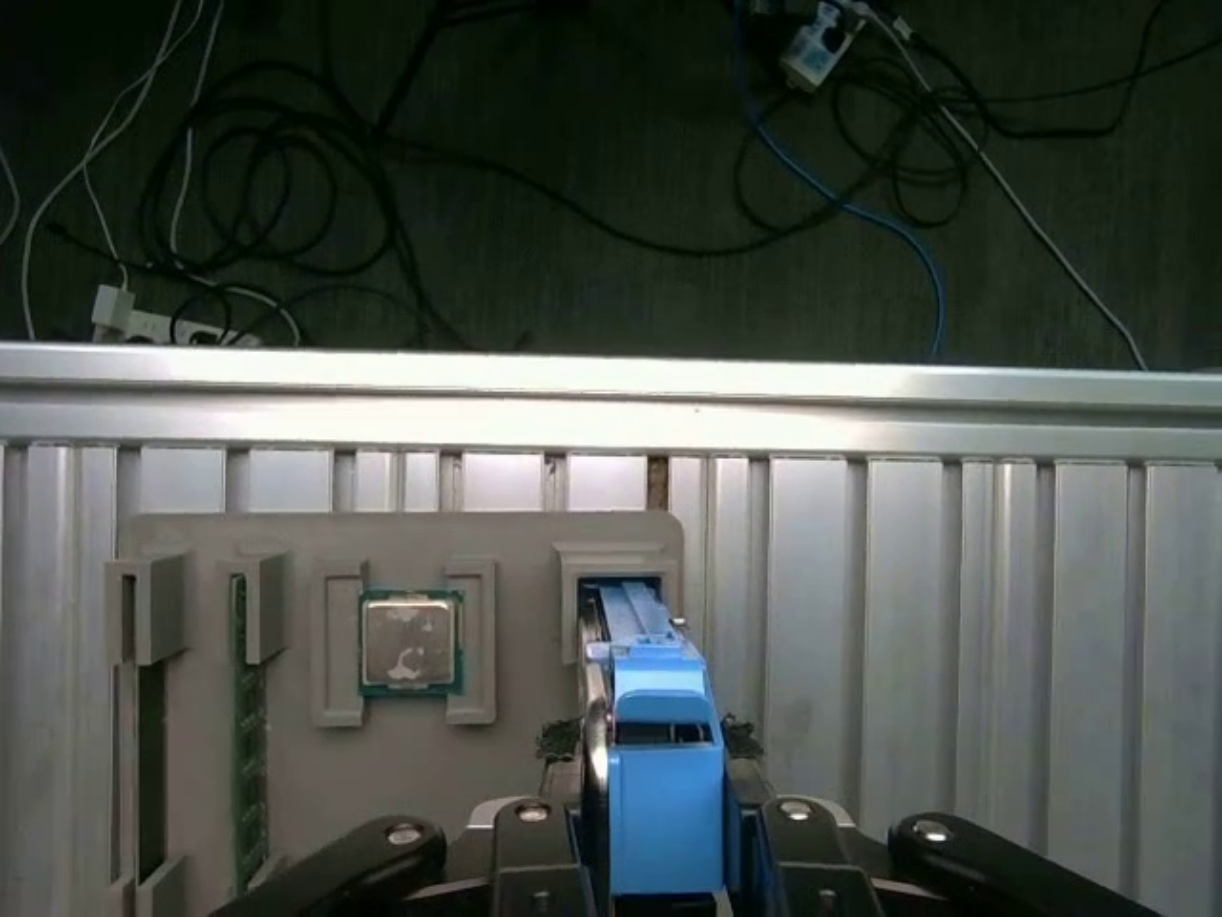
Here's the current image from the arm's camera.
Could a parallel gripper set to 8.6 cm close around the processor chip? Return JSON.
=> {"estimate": true}
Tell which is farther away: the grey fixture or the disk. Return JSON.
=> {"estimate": "grey fixture"}
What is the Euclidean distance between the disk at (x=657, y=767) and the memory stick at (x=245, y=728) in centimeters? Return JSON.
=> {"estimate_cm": 18.5}
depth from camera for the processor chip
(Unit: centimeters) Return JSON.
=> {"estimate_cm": 26.6}
